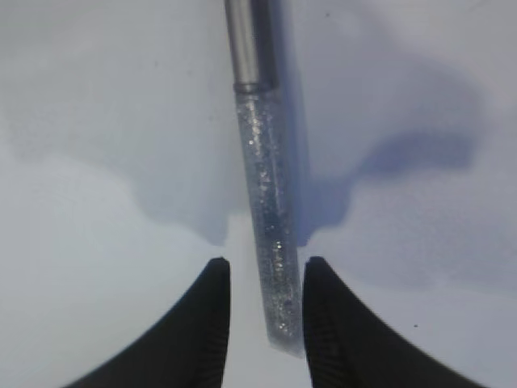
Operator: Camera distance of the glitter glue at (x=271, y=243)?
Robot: About 13 cm
